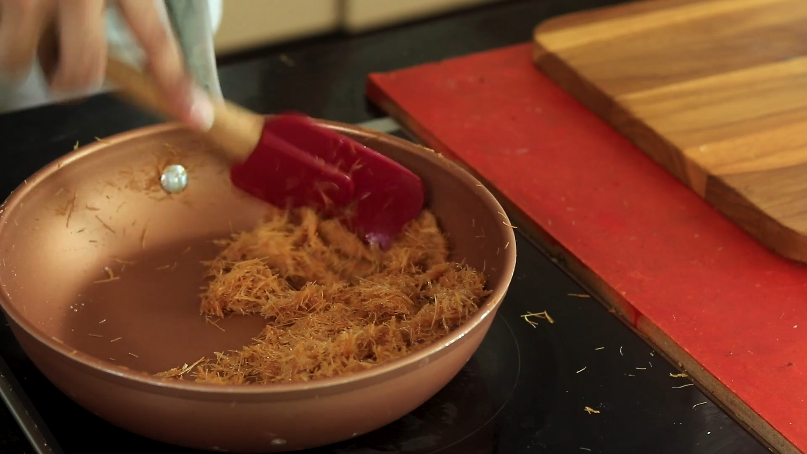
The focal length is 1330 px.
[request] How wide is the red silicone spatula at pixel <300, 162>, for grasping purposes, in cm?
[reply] Around 4.5 cm, I'd say.
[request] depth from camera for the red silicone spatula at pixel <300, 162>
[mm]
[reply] 661 mm from the camera.
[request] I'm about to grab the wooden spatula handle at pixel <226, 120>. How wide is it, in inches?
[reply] 0.8 in or so.
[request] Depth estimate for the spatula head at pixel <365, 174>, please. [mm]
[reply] Around 667 mm.
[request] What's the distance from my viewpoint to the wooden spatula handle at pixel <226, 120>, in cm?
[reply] 63.7 cm, roughly.
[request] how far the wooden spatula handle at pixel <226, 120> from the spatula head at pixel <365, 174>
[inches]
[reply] About 3.0 in, straight-line.
